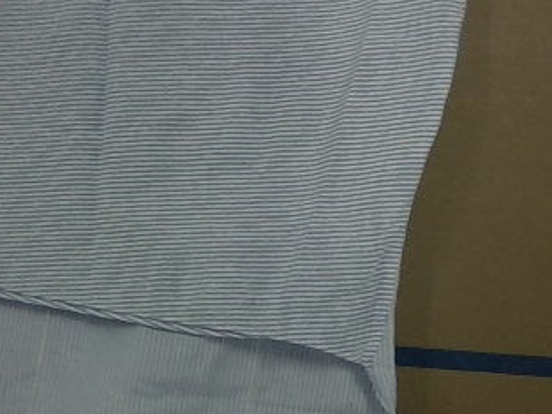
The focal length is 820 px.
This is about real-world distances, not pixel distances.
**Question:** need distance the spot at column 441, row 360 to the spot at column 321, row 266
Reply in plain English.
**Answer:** The 3D distance between the spot at column 441, row 360 and the spot at column 321, row 266 comes to 7.7 cm.

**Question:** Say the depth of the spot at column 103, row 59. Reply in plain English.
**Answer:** From the viewpoint of this photo, the spot at column 103, row 59 is 42.6 cm away.

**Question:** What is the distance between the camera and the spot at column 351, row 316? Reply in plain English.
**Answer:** The z-distance from the camera to the spot at column 351, row 316 is 39.1 cm.

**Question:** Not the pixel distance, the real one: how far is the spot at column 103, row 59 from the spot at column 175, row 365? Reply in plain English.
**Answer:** The estimated distance from the spot at column 175, row 365 to the spot at column 103, row 59 is 16.2 cm.

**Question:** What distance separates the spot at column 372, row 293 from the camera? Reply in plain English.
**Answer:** The picture puts the spot at column 372, row 293 at a depth of 39.2 cm.

